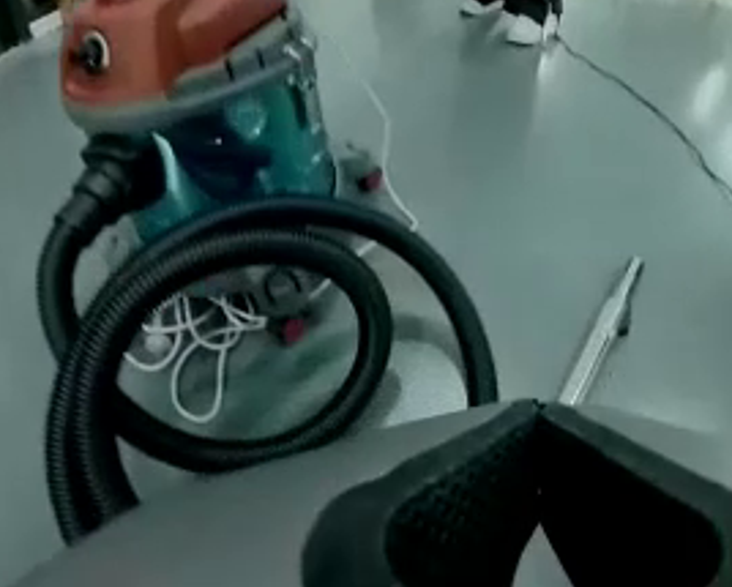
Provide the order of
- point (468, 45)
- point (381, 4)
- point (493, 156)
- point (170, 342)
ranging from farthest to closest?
point (381, 4) > point (468, 45) > point (493, 156) > point (170, 342)

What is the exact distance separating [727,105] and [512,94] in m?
0.737

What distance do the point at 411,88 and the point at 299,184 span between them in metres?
0.657

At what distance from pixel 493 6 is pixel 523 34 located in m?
0.438

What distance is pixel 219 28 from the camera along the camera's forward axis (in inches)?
15.46

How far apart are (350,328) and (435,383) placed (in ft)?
0.480

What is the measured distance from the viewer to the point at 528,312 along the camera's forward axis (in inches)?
22.77

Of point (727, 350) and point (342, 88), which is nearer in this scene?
point (727, 350)

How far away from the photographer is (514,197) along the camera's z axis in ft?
2.389

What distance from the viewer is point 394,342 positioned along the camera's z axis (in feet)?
1.946

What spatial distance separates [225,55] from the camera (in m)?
0.408

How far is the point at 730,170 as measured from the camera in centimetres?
67.1

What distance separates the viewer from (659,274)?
0.561m

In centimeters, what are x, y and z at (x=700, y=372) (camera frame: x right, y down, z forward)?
(44.7, 13.8, 45.5)

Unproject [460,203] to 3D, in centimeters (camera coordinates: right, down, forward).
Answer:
(16.7, -16.4, 73.8)

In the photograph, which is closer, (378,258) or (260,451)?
(260,451)

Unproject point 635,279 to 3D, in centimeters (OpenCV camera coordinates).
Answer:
(41.0, -0.6, 55.1)

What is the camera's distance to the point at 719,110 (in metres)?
0.828

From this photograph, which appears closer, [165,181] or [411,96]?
[165,181]

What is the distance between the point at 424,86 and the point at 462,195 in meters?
0.487

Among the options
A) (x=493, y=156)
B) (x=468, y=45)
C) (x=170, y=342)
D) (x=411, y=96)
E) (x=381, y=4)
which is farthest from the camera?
(x=381, y=4)

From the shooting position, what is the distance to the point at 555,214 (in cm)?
68.4

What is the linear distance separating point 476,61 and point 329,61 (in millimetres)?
472
